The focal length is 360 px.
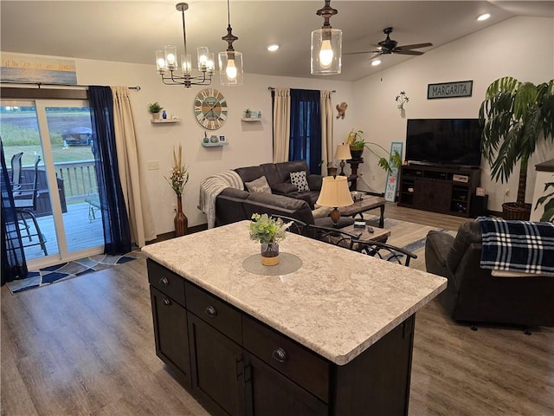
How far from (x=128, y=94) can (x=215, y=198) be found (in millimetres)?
1741

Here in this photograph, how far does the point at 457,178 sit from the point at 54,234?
6.37m

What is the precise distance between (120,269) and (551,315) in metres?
4.34

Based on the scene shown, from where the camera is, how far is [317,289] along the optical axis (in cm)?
168

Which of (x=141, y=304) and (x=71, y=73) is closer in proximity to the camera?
(x=141, y=304)

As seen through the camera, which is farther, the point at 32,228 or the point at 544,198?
the point at 32,228

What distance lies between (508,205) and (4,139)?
23.1 ft

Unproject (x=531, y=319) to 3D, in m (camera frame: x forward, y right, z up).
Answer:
(2.85, 2.03, -0.89)

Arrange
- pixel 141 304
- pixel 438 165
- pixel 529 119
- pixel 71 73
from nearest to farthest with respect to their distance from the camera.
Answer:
1. pixel 141 304
2. pixel 71 73
3. pixel 529 119
4. pixel 438 165

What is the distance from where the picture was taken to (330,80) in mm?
7609

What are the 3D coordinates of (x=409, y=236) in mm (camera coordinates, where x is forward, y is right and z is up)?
(5398, 1995, -425)

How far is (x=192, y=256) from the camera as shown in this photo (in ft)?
7.00

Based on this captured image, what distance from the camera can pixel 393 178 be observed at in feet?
24.7

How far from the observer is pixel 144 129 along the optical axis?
4949 mm

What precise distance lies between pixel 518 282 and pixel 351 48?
14.5 ft

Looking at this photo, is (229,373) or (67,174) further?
(67,174)

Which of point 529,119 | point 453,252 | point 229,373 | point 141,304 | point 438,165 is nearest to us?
point 229,373

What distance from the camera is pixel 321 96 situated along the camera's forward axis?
7359 mm

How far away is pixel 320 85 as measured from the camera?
7.45 meters

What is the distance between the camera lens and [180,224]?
17.1 feet

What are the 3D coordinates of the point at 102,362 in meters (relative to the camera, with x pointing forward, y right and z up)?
(2.65, -1.29, -1.14)

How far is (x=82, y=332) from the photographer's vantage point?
3051 millimetres

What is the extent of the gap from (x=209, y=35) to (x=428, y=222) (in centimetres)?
449
